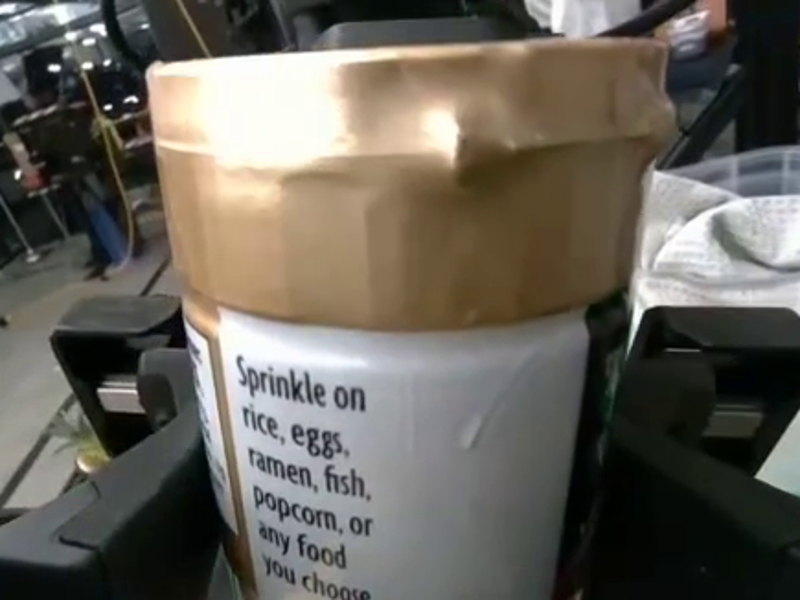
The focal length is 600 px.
### Set the gripper width for the tan lid: how wide is it (millimeters)? Number only.
26

### How long is the tan lid please (millimeters)? Number only.
52

